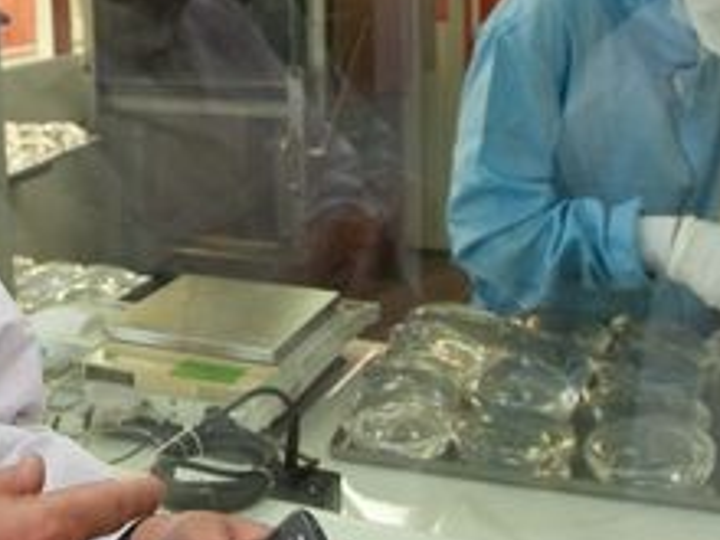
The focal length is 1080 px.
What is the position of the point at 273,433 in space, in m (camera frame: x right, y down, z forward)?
(-0.10, 0.18, 1.25)

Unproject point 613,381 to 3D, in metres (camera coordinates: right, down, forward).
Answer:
(0.31, 0.13, 1.41)

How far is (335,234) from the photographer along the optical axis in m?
1.86

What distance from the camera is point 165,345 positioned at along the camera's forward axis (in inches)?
53.1

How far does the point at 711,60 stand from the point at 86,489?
121 centimetres

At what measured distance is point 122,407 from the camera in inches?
51.4

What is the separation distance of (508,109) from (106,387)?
657mm

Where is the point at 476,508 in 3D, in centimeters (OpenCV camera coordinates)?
(11, 24, 119)

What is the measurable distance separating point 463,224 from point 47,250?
0.73 meters

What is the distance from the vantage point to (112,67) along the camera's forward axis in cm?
189

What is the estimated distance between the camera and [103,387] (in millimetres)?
1323

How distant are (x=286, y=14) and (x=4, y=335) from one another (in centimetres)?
91

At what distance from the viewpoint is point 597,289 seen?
1555 mm

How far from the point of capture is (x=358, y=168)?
1888 mm

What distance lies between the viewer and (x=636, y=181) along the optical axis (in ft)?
5.26

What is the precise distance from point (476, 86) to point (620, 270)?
1.02 ft

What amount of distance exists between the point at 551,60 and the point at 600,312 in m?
0.36

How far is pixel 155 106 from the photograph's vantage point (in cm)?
191
